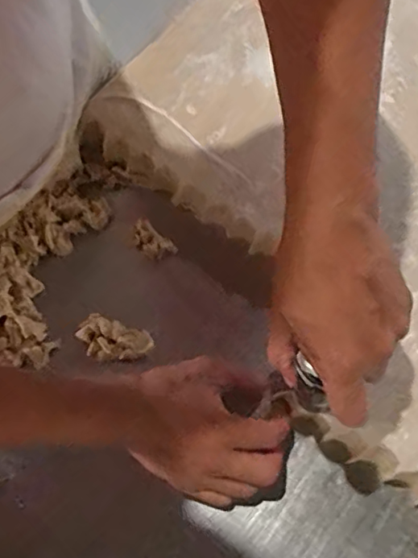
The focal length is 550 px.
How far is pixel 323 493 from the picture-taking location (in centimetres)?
45.3

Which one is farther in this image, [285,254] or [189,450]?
[189,450]

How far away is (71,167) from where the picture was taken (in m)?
0.59

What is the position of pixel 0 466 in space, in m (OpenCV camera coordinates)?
(-0.182, 0.164, 0.475)

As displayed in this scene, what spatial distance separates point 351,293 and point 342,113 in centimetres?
10.4

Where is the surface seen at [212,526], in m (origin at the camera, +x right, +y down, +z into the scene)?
(0.003, 0.207, 0.447)

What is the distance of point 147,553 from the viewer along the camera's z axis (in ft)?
1.47

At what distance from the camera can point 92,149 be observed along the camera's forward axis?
1.938 ft

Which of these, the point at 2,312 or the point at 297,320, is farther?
the point at 2,312

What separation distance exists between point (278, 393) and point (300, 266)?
0.565ft

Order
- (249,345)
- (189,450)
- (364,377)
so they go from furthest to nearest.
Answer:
(249,345) > (189,450) > (364,377)

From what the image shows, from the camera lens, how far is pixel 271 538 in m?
0.44

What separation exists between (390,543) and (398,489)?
0.04m

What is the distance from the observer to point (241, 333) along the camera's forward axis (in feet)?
1.70

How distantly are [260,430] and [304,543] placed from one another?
0.349ft

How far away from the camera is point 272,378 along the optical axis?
489 millimetres

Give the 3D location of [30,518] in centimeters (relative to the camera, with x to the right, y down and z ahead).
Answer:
(-15.2, 20.4, 45.8)

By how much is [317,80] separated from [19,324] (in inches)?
13.62

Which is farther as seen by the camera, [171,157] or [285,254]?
[171,157]

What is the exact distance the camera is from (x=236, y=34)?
609 mm

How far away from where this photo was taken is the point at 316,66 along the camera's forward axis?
0.31 m

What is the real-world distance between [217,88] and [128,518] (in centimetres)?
41.8

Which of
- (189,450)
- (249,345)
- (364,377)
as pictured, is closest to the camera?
(364,377)
